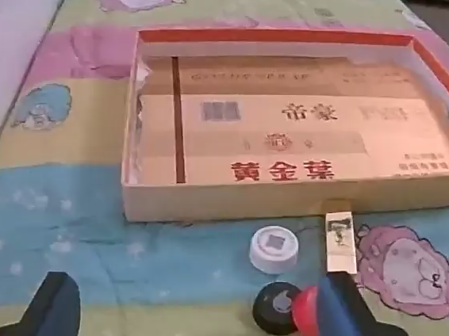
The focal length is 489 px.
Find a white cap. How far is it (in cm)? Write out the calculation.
Pixel: (273, 248)
Endpoints: (250, 245), (299, 253)
Apparent size = sqrt((299 - 250)**2 + (253 - 245)**2) = 50 px
True size ~ 3.0 cm
Distance from the camera = focal length * true size / apparent size = 489 * 3.0 / 50 = 29.3 cm
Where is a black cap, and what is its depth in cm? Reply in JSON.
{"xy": [275, 308], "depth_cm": 25.3}
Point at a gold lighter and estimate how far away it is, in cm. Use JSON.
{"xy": [339, 241], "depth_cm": 28.3}
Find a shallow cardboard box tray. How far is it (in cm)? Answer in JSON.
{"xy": [325, 197], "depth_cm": 30.9}
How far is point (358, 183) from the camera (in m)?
0.304
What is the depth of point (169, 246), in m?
0.299
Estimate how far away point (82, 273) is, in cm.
28.0
